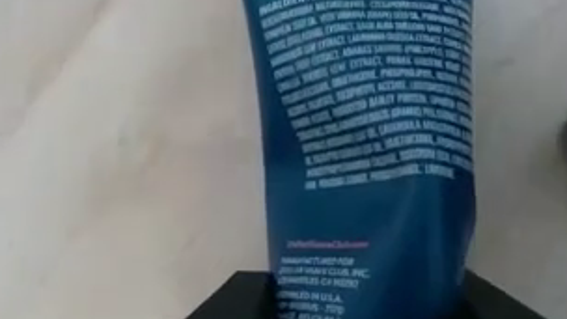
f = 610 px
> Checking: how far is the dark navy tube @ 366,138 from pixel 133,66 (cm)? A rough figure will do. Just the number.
6
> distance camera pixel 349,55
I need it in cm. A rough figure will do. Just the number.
9
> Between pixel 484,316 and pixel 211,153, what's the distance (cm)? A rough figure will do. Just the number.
6
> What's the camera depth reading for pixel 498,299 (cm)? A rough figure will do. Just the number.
9
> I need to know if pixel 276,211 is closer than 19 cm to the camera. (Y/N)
Y.
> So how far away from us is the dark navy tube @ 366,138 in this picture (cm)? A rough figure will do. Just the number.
9
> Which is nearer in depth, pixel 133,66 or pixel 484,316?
pixel 484,316
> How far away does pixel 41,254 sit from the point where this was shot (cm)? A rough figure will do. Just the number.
13
